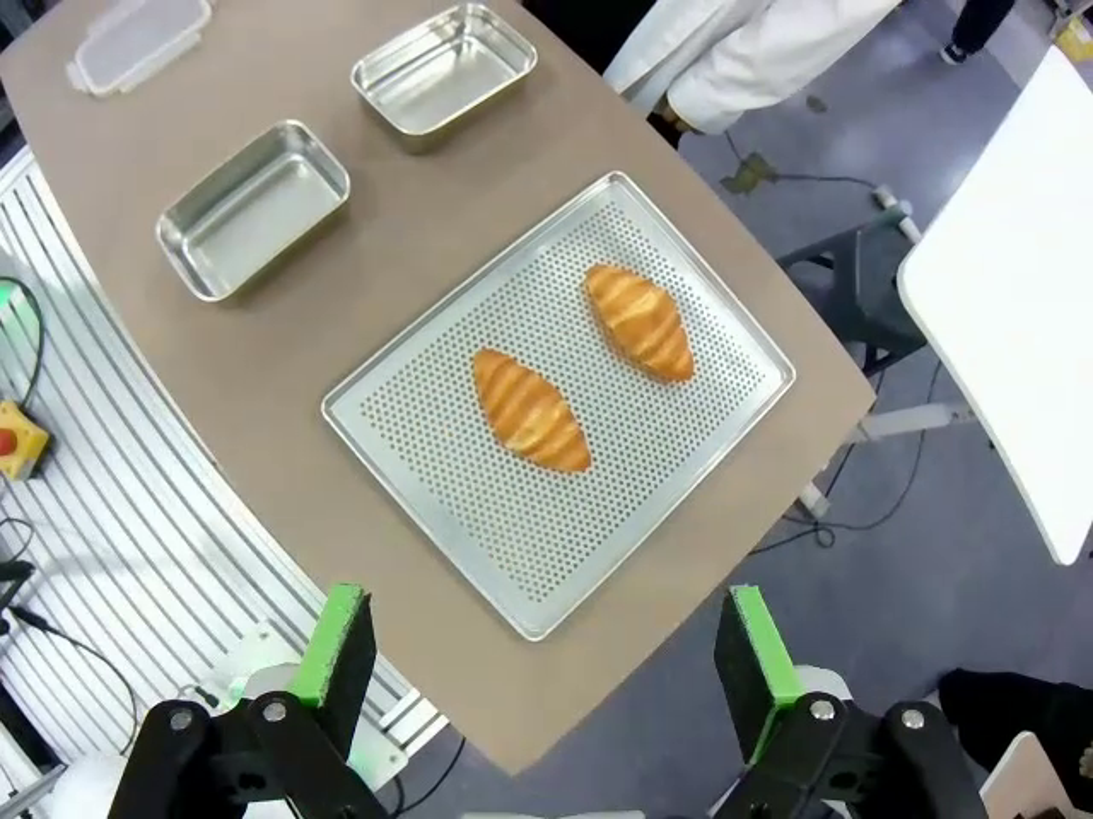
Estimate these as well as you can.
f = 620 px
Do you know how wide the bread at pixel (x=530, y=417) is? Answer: 69 millimetres
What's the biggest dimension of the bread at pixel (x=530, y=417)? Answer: 132 millimetres
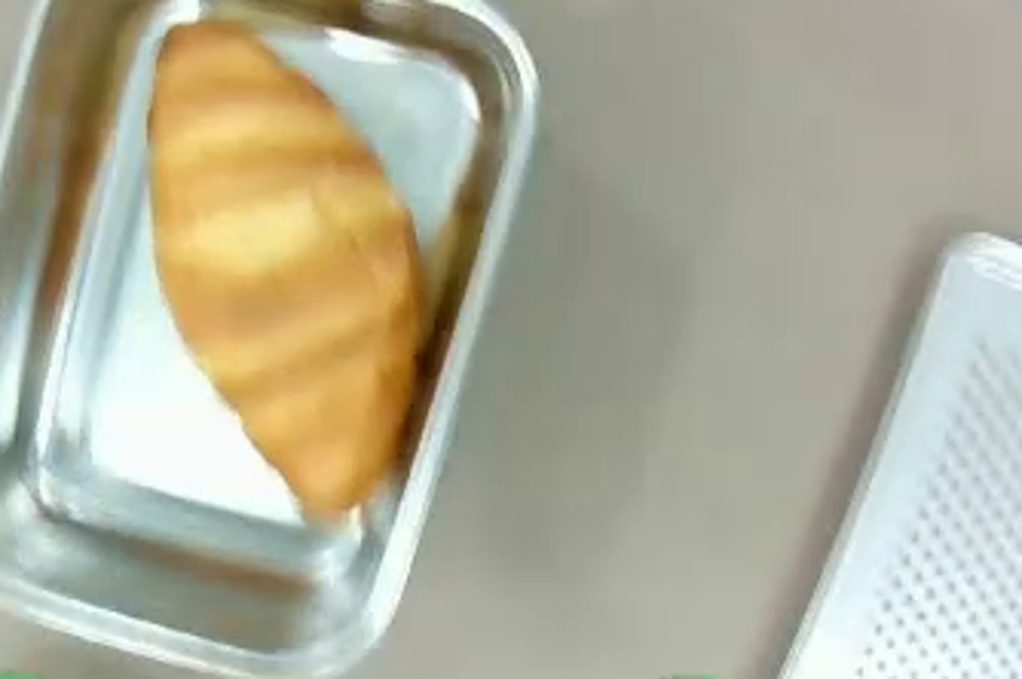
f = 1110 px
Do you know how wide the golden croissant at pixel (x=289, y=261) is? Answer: 65 millimetres
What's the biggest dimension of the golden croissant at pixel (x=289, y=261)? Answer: 125 millimetres
